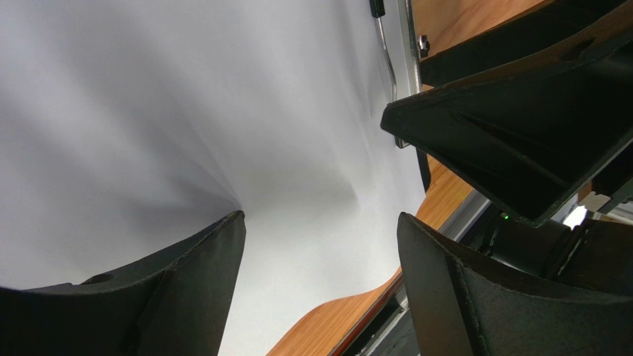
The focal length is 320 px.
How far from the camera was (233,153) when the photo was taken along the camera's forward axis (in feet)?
0.46

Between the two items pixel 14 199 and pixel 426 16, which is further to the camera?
pixel 426 16

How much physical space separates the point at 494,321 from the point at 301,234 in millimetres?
127

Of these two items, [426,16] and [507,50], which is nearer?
[507,50]

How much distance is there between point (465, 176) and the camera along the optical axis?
14.0 centimetres

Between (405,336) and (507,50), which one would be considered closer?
(507,50)

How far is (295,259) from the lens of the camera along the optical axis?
190 millimetres

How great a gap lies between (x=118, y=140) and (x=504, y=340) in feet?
0.41

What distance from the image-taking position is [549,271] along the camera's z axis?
298mm

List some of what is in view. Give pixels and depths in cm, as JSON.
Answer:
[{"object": "files", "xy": [148, 111], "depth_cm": 11.3}]

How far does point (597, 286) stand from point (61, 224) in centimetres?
35.3

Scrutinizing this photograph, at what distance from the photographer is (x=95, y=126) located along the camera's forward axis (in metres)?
0.10

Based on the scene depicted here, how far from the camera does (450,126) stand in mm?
136

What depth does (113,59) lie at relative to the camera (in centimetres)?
10.2

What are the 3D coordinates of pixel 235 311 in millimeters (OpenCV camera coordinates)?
(-47, 72, 176)

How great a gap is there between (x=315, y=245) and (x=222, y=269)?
88 millimetres

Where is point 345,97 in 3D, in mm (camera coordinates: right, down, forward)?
(13, -44, 167)

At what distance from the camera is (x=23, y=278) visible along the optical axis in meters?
0.11
